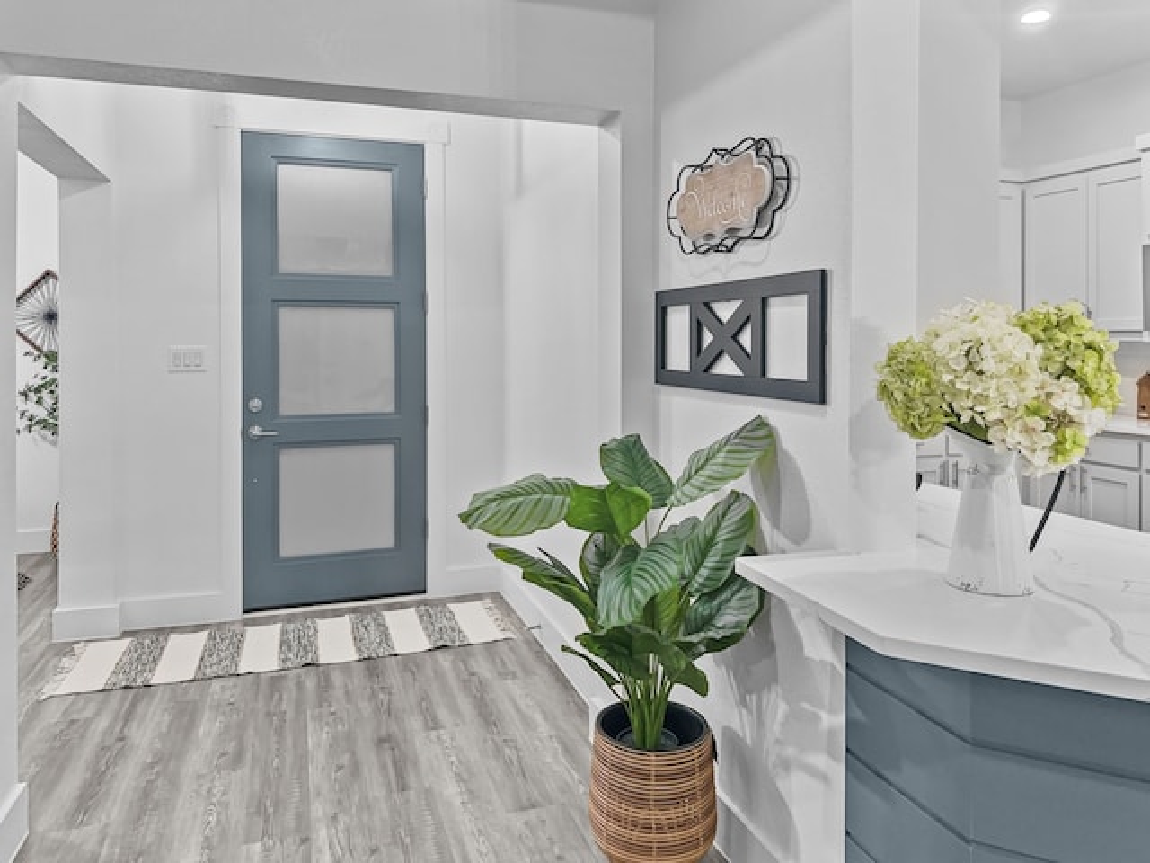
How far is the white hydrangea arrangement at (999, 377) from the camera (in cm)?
134.0
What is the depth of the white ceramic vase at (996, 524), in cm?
142.1
